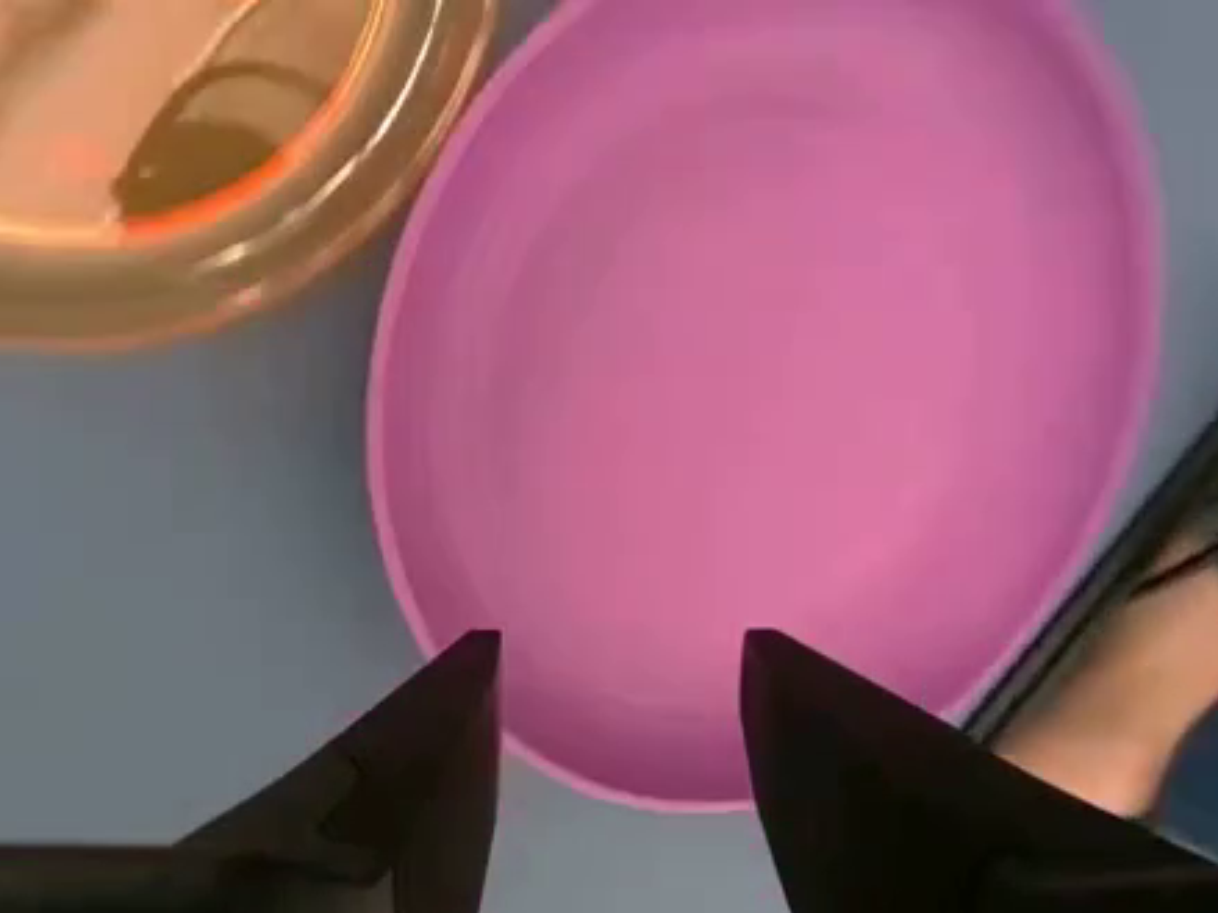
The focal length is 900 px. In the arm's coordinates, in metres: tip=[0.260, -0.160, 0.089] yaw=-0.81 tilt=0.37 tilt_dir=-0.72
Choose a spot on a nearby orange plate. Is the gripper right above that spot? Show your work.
Nearby orange plate: pixel (59, 140)
Spot straight below the gripper: (433, 481)
Offset right in the image: about -0.061 m
Offset up in the image: about 0.065 m
Image right, in the arm's axes = (cos(yaw), sin(yaw)) = (cos(-0.81), sin(-0.81)) = (0.689, -0.724)
Image up, in the arm's axes = (-sin(yaw), cos(yaw)) = (0.724, 0.689)
Move = offset right * image right + offset up * image up = -0.061 * (0.689, -0.724) + 0.065 * (0.724, 0.689) = (0.005, 0.089) m
New position = tip + move = (0.260, -0.160) + (0.005, 0.089) = (0.265, -0.071) m
Length of the move = sqrt(0.005^2 + 0.089^2) = 0.089 m
Lined up (within 0.02 m)? 0.089 >= 0.02, so no
